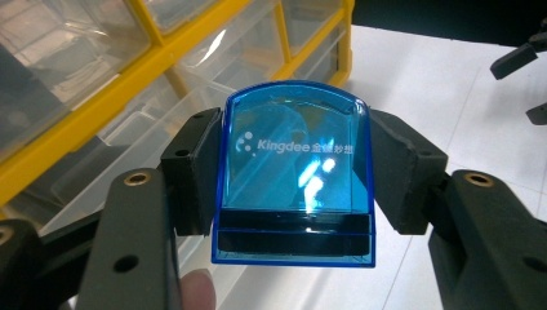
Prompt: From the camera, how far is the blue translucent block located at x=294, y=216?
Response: around 93 millimeters

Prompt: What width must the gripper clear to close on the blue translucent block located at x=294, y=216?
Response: around 52 millimeters

